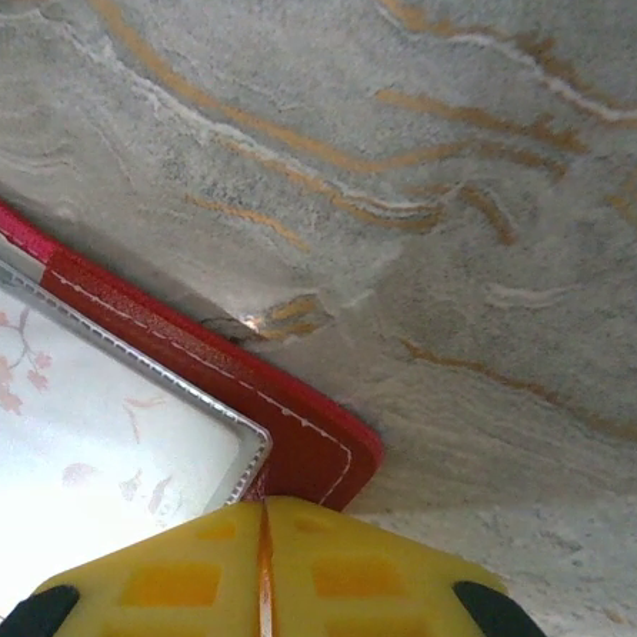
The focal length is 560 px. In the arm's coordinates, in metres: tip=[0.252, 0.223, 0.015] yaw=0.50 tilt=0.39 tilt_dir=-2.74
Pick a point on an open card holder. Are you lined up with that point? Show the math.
Open card holder: pixel (302, 433)
Spot straight below the gripper: (271, 515)
Error right in the picture ≈ 0.006 m
Error up in the picture ≈ 0.019 m
Picture right, in the arm's axes = (cos(yaw), sin(yaw)) = (cos(0.50), sin(0.50)) = (0.878, 0.479)
Picture up, in the arm's axes = (-sin(yaw), cos(yaw)) = (-0.479, 0.878)
Move = error right · picture right + error up · picture up = 0.006 · (0.878, 0.479) + 0.019 · (-0.479, 0.878) = (-0.004, 0.020) m
New position = tip + move = (0.252, 0.223) + (-0.004, 0.020) = (0.248, 0.243) m
Distance to move = √((-0.004)² + 0.020²) = 0.02040 m
Lined up (within 0.02 m)? 0.02040 ≥ 0.02, so no
